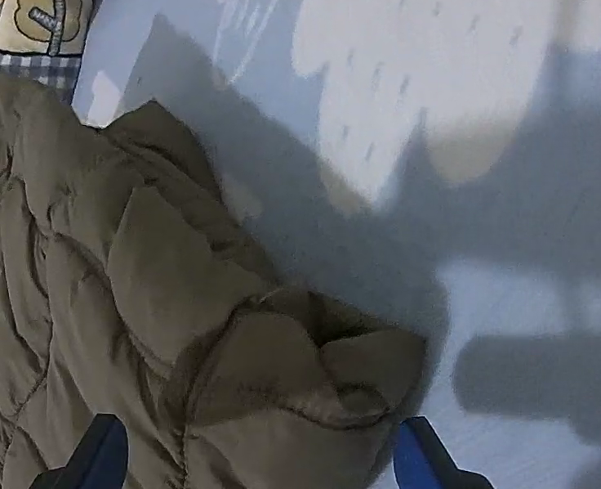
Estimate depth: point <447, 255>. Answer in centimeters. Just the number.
14.2
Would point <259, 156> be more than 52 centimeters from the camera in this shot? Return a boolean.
false
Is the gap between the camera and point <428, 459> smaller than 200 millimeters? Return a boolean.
true
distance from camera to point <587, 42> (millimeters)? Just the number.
115
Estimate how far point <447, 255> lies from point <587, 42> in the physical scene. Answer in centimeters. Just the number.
7.5
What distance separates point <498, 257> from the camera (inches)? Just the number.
5.1
